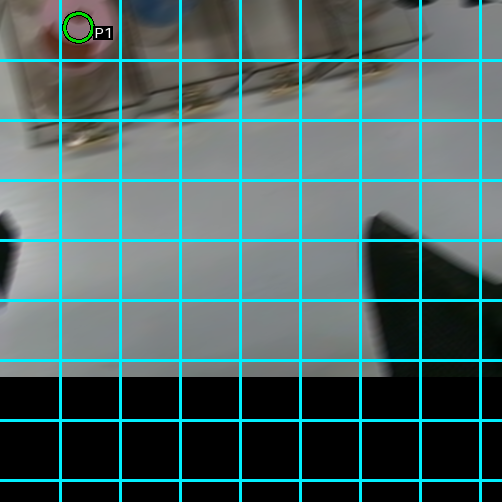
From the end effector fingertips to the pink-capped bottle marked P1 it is 253 millimeters.
